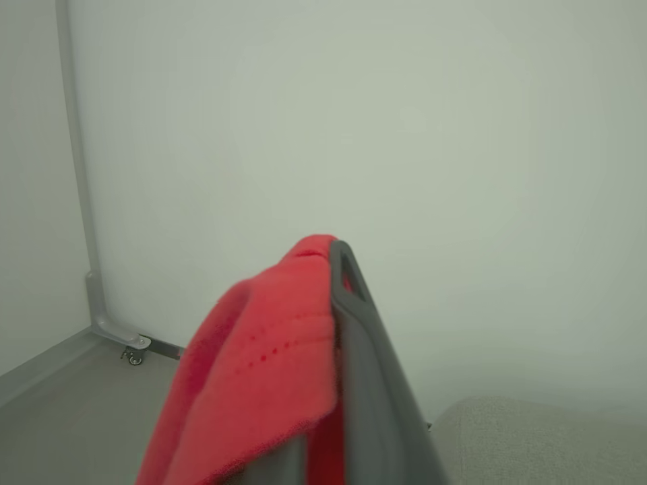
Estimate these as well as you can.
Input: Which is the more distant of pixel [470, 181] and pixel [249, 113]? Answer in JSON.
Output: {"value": "pixel [249, 113]"}
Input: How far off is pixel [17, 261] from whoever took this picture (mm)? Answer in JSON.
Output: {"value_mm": 729}
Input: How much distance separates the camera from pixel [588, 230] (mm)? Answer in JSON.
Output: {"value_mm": 533}
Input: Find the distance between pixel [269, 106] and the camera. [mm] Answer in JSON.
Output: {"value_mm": 653}
